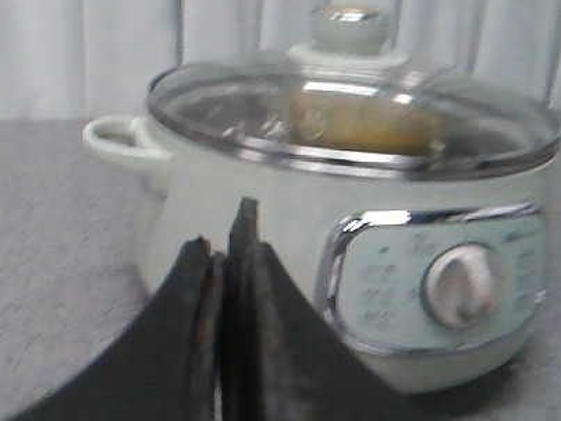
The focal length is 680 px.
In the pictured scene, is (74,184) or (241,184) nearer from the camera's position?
(241,184)

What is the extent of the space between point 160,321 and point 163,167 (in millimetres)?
261

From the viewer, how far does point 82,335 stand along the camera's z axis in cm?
40.6

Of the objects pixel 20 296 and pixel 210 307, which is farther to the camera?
pixel 20 296

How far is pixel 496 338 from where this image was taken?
351 millimetres

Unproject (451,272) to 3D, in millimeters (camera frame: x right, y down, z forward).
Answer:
(76, 27, 318)

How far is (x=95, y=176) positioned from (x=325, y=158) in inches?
14.89

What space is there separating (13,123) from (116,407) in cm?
75.3

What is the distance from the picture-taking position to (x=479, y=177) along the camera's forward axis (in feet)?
1.06

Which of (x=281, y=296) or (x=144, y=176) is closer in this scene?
(x=281, y=296)

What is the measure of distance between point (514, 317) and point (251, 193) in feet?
0.47

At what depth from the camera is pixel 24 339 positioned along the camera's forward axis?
15.61 inches

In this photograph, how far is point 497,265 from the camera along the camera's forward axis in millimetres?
329

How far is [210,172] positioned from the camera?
328 millimetres

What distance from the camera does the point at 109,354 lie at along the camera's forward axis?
0.08 metres

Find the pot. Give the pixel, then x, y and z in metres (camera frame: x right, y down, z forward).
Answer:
(345, 234), at (0.029, 0.011, 0.312)

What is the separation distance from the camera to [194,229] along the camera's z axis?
34.5 centimetres

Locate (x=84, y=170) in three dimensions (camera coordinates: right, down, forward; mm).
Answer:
(-186, -37, 638)
